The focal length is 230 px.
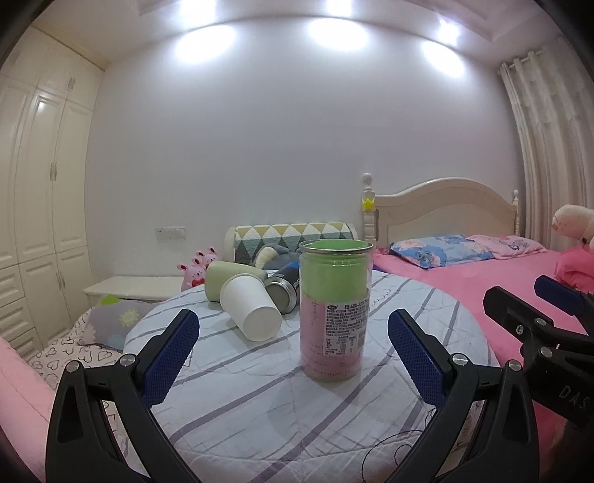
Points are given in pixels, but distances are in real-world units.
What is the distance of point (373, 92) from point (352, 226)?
0.977 meters

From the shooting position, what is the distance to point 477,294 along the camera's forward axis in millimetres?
633

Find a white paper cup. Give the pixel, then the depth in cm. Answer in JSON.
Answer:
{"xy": [251, 312], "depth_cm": 25.9}

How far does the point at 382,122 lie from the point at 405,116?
21.1 centimetres

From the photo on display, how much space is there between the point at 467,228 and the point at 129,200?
2.583 m

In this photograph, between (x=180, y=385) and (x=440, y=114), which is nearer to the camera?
(x=180, y=385)

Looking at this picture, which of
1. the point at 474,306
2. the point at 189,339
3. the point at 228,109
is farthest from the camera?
the point at 228,109

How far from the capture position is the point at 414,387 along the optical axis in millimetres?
158

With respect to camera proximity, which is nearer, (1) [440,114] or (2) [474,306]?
(2) [474,306]

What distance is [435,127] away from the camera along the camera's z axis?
1.310 m

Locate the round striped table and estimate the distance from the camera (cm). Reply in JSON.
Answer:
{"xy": [260, 401], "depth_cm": 16.4}

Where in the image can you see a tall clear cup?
(333, 310)

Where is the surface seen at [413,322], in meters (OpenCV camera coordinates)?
(0.056, 0.036, 0.091)

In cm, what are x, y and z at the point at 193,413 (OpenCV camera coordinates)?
(-8.2, 14.2, 14.1)

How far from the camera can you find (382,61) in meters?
1.222

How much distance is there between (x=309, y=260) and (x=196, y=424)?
0.170m

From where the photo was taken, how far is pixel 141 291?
45.09 inches

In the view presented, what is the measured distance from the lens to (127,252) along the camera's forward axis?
1423 mm

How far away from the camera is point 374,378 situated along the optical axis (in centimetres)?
18.4

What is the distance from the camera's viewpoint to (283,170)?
1355 mm

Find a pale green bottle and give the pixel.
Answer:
(232, 273)

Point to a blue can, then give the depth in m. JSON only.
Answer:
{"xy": [286, 286], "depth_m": 0.350}
